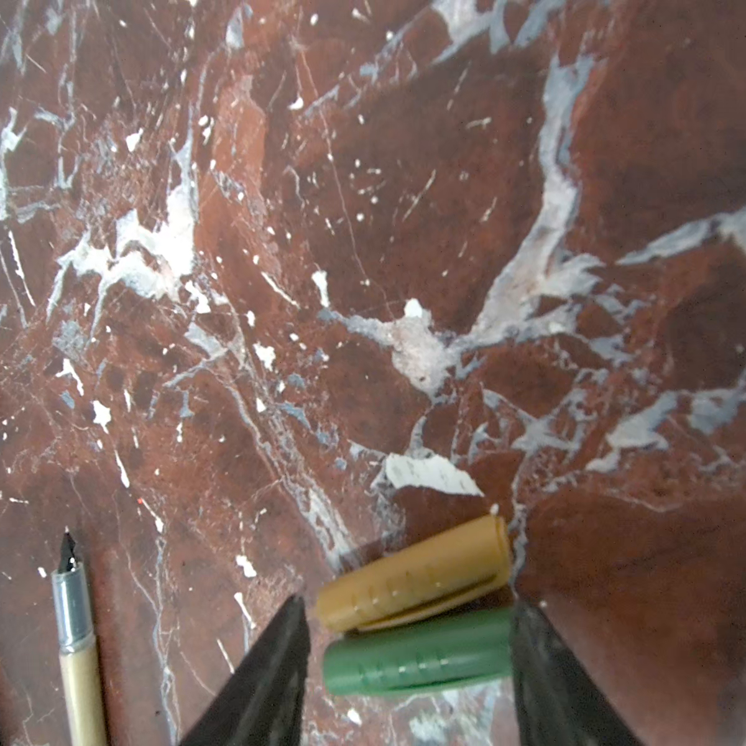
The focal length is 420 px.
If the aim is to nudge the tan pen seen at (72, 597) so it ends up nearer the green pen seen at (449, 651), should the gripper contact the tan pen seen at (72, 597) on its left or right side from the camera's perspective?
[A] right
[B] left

B

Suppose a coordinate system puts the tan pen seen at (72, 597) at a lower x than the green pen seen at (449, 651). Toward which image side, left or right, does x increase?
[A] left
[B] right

B

